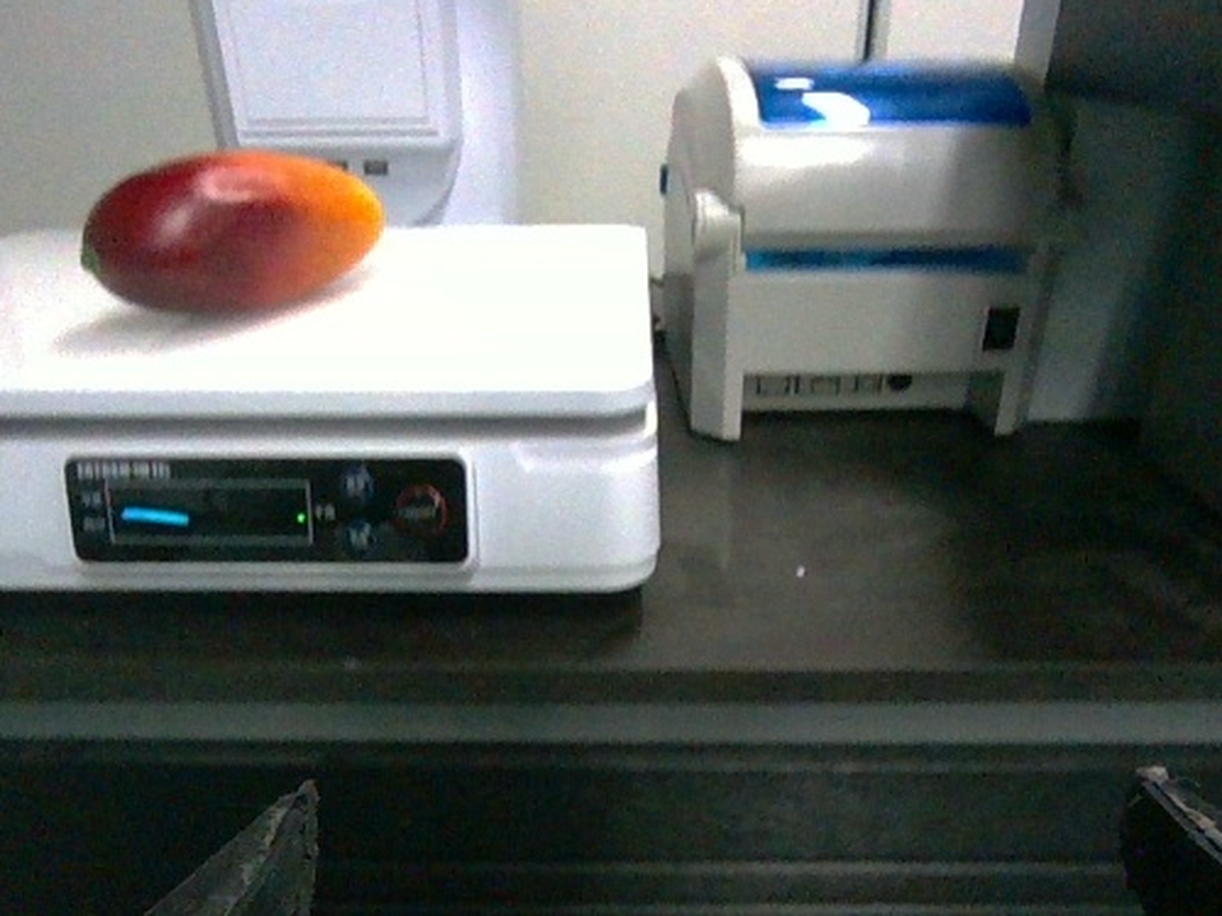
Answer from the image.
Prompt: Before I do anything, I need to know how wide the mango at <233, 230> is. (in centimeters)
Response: 6.0 cm

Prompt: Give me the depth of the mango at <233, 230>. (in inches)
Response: 14.0 in

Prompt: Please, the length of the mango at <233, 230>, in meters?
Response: 0.115 m

